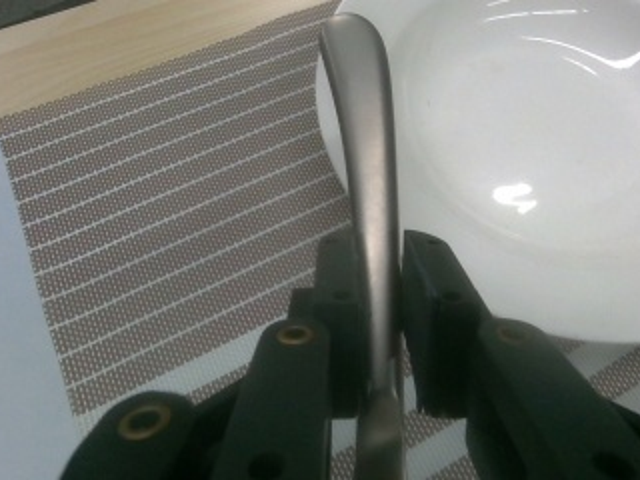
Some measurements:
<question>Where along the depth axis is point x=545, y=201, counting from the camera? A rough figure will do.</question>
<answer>I'd say 19 cm.</answer>
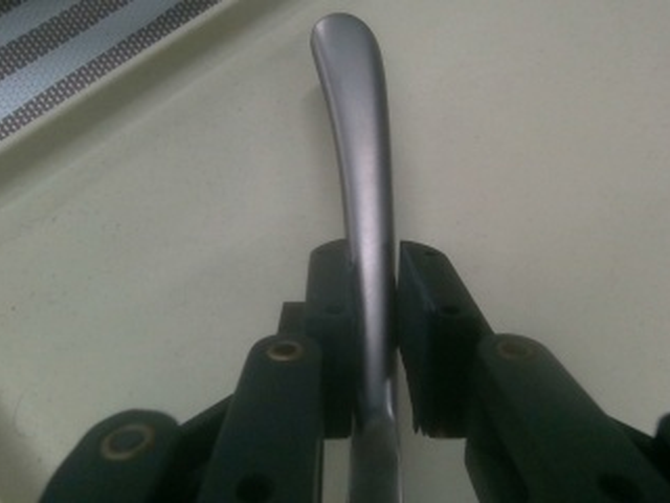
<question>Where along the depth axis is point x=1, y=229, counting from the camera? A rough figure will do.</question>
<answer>I'd say 13 cm.</answer>
